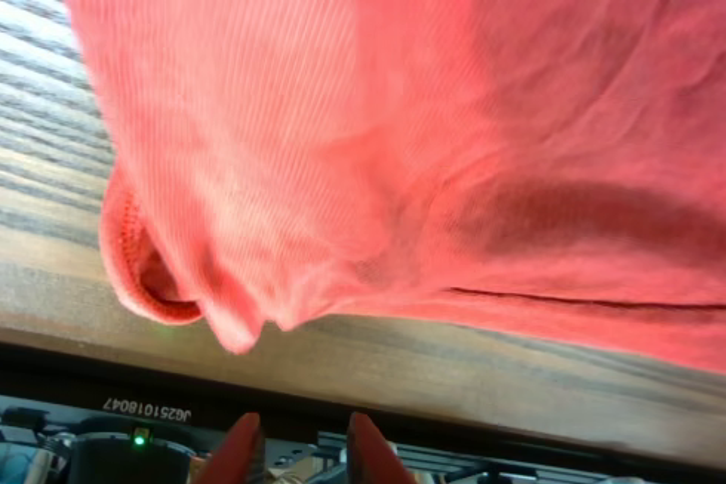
Robot, is the red cloth at x=483, y=163 under 10 cm from your finger tips? True or false?

True.

